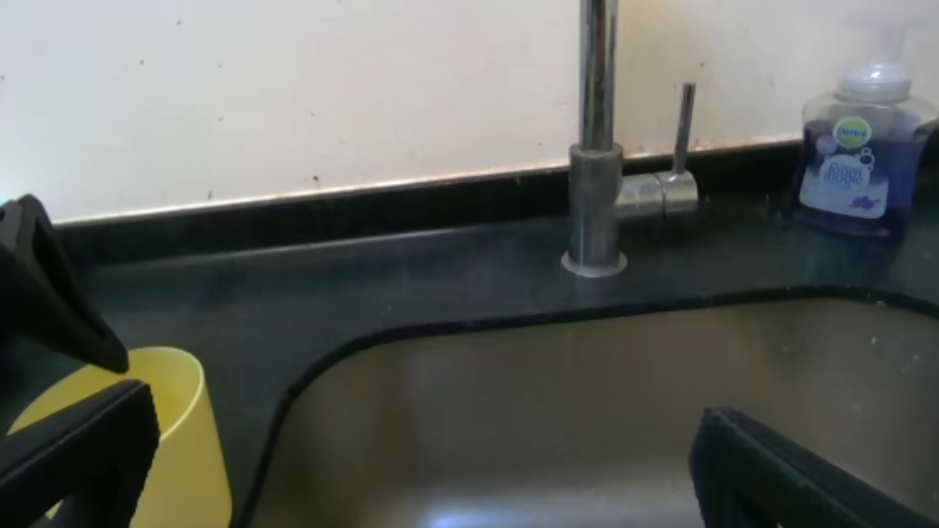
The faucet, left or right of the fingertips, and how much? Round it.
right by 0.12 m

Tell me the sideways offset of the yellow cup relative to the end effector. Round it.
left by 0.10 m

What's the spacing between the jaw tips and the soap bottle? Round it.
around 0.44 m

